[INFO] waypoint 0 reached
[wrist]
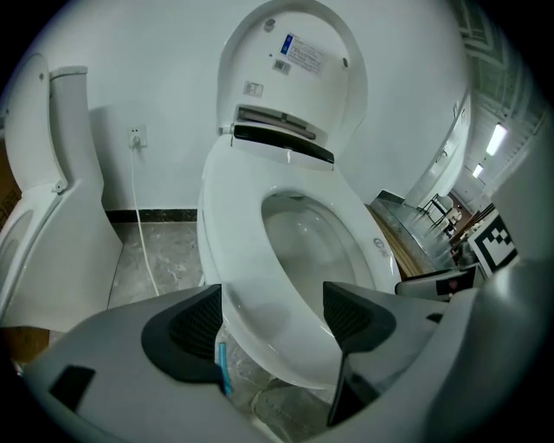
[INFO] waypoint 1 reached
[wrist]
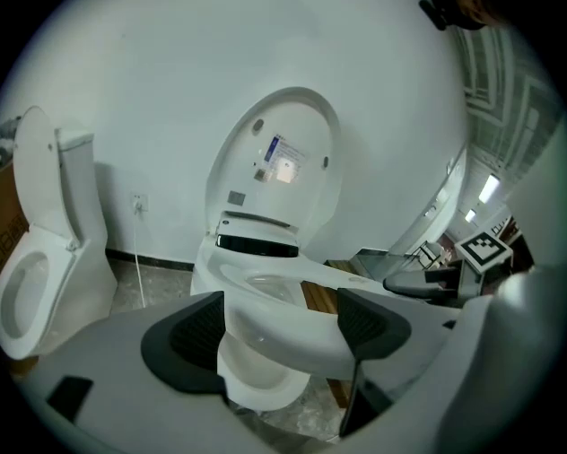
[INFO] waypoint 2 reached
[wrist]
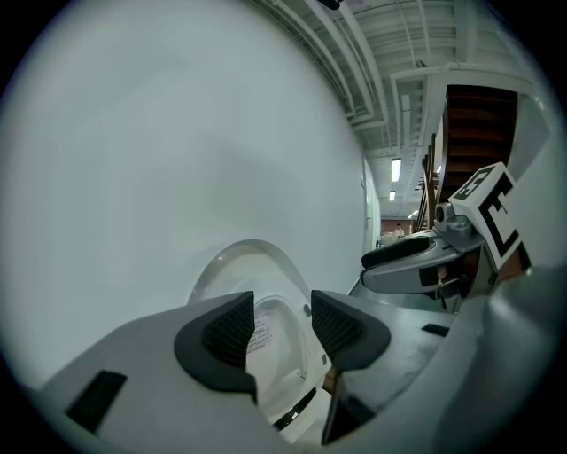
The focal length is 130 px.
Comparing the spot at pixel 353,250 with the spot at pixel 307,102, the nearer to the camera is the spot at pixel 307,102.
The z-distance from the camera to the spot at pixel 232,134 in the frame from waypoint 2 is 319 millimetres.
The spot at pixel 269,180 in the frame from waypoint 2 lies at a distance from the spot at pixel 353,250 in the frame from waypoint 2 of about 1300 millimetres.
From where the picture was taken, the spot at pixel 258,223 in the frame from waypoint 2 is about 398 millimetres away.
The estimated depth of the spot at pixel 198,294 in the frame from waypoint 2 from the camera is 214 millimetres.
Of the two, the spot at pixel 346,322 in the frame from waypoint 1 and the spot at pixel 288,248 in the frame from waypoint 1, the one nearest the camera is the spot at pixel 346,322 in the frame from waypoint 1.
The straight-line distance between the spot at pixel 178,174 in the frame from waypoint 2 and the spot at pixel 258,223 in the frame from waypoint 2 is 246 millimetres.
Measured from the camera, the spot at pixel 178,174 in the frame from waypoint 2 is 232 millimetres away.
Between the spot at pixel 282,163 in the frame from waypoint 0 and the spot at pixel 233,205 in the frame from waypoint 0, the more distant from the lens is the spot at pixel 282,163 in the frame from waypoint 0.
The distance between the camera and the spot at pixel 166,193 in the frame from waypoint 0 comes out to 494 millimetres.
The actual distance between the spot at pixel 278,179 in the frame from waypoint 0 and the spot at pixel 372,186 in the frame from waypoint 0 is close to 1042 millimetres.
